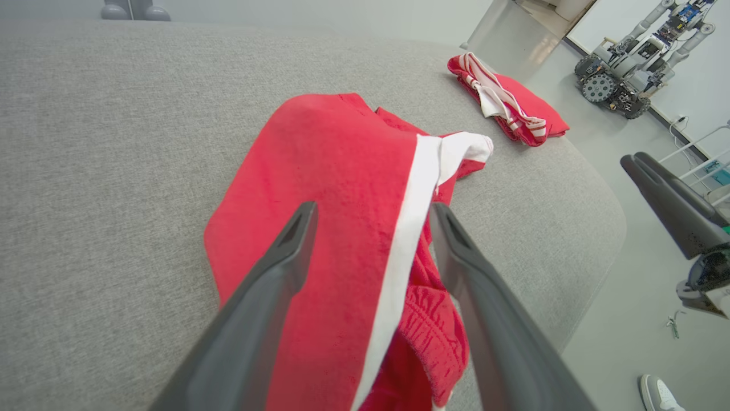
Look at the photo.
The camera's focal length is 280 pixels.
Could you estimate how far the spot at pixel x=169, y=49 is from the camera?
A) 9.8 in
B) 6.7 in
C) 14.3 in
A
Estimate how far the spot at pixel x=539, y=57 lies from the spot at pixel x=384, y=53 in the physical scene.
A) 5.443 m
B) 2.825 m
B
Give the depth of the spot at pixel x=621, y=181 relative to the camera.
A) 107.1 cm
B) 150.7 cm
B
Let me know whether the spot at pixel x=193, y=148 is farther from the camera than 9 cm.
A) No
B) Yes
B
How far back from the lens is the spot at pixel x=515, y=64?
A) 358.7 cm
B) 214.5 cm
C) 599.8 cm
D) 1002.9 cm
B
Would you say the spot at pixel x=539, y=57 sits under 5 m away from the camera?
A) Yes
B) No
A
